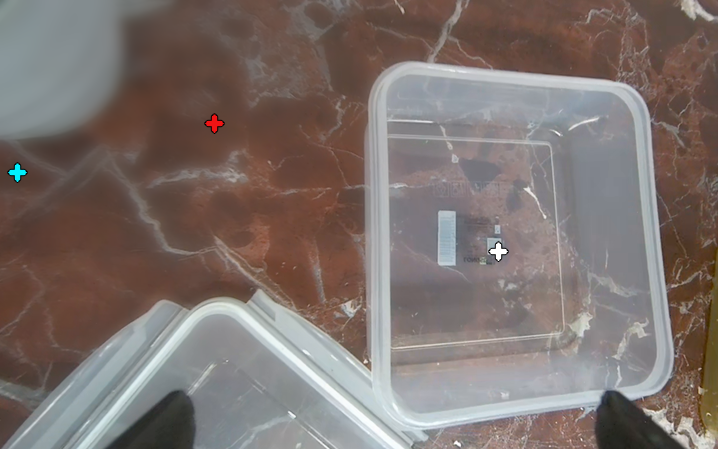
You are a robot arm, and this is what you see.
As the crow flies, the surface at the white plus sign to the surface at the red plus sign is 206 mm.
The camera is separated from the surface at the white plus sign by 278 mm.
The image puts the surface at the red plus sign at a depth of 254 mm.
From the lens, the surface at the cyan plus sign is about 237 mm away.
